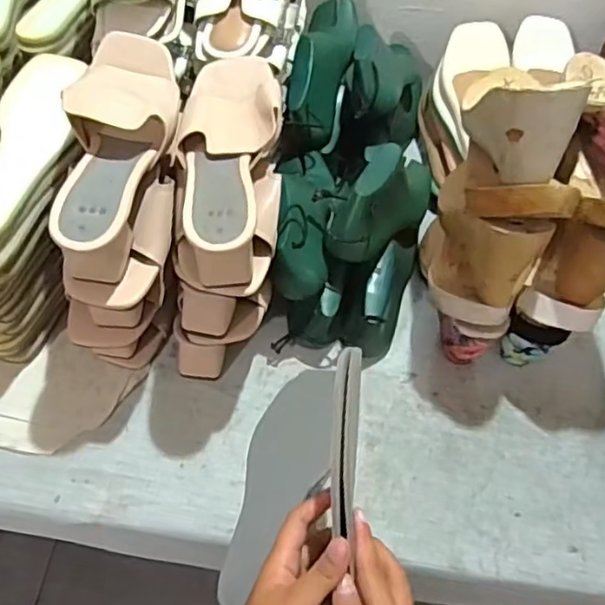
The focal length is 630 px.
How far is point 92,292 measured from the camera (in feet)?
1.66

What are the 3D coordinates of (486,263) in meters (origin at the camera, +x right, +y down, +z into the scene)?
(0.158, -0.034, 0.559)

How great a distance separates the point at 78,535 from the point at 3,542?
0.82m

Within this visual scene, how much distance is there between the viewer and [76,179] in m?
0.49

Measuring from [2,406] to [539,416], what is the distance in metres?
0.56

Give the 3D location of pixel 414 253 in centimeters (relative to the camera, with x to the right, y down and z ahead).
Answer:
(13.4, -5.9, 77.7)

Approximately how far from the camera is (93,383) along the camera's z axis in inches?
25.19

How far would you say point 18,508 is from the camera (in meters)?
0.57

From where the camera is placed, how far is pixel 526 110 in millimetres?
476

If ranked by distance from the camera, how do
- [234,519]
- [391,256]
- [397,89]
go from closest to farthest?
1. [234,519]
2. [391,256]
3. [397,89]

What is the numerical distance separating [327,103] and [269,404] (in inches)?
14.74

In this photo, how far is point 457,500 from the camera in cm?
61.8

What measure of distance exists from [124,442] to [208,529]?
0.401ft

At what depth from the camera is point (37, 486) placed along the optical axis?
0.58 meters

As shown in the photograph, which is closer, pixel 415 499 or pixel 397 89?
pixel 415 499

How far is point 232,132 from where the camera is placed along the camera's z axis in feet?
1.81

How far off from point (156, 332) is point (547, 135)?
0.42 metres

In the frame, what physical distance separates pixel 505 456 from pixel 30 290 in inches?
19.75

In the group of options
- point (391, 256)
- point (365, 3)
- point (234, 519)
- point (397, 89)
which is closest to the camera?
point (234, 519)

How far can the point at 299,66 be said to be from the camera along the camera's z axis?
745 mm

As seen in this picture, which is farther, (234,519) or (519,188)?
(234,519)

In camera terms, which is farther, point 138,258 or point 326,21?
point 326,21

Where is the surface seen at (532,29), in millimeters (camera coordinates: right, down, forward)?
(292, -348, 832)
